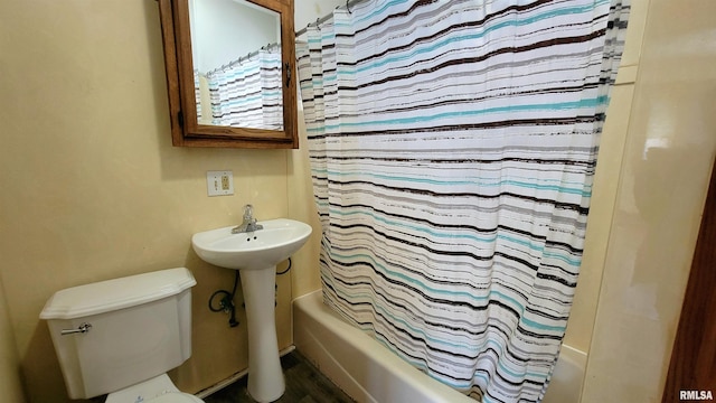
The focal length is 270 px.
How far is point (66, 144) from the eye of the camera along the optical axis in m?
1.00

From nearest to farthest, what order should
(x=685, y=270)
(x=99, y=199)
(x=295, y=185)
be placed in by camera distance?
1. (x=685, y=270)
2. (x=99, y=199)
3. (x=295, y=185)

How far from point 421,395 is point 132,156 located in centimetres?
155

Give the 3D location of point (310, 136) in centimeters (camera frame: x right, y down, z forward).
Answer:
(-28, -39, 161)

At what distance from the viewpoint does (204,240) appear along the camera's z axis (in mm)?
1257

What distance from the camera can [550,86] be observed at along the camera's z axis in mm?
792

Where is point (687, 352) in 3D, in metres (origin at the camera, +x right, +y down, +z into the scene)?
(0.42, 0.19, 0.35)

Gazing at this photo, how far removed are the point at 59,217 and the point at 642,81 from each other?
1.65 m

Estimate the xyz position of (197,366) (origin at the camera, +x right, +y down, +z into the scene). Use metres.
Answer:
(-0.85, 0.87, 1.44)

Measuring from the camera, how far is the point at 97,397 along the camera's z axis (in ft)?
3.71

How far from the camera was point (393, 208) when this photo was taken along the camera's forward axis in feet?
4.11

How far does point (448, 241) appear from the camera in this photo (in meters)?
1.06

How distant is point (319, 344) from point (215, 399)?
594 mm

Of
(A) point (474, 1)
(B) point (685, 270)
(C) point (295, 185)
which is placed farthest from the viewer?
(C) point (295, 185)

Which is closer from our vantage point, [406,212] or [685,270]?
[685,270]

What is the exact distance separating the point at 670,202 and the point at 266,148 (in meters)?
1.46

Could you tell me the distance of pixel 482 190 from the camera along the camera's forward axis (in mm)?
966

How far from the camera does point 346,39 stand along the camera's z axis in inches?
52.1

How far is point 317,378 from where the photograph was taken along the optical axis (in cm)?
159

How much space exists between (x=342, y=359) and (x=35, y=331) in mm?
1269

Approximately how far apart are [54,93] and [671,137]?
1629mm

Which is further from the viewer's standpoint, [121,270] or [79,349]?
[121,270]

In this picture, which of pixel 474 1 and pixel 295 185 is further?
pixel 295 185
